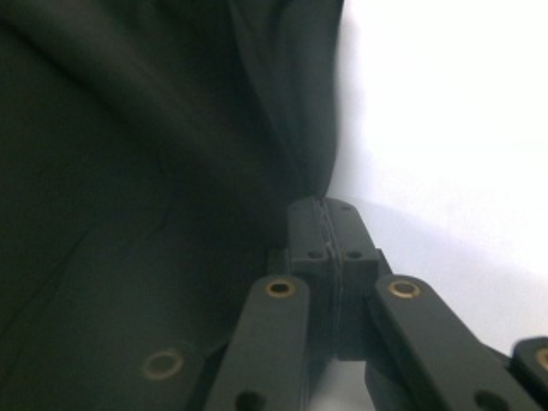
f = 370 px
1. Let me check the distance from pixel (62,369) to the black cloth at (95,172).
0.080 metres
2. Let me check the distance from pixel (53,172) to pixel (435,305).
0.164 metres
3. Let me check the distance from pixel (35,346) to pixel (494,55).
0.215 metres
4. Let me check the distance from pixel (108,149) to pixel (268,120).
0.073 metres
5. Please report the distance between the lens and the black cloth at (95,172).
0.166 metres
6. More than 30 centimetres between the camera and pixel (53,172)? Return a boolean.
false
